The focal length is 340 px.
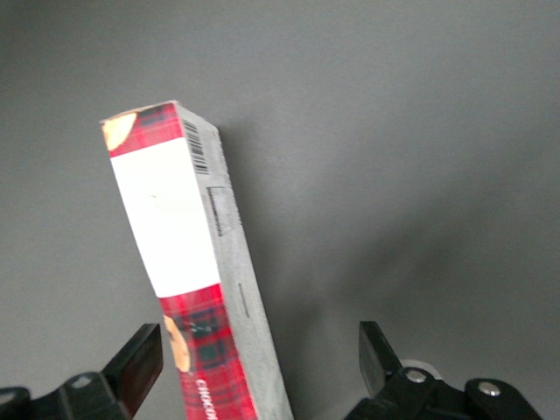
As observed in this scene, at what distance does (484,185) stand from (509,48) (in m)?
0.091

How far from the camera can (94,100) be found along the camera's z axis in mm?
259

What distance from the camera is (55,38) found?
258 mm

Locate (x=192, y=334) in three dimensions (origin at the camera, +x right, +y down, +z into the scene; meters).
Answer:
(-0.046, 0.061, 0.173)

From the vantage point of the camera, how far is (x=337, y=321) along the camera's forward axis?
25.4 cm

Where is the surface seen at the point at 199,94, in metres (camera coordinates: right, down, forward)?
(-0.062, -0.089, 0.250)

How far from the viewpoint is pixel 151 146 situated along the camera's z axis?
167 millimetres

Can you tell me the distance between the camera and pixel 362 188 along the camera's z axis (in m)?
0.243

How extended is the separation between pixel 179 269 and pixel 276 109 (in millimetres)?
135

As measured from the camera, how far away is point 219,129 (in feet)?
0.822

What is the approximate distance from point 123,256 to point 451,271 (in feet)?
0.813

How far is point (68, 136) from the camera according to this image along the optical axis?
26.4 cm

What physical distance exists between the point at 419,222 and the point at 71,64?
287 mm

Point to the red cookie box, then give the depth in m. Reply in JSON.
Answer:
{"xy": [188, 262], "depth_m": 0.173}

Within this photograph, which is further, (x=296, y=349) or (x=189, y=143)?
(x=296, y=349)

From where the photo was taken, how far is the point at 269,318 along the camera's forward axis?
0.260 meters

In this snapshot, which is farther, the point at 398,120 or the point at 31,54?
the point at 31,54

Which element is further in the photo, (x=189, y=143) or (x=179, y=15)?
(x=179, y=15)
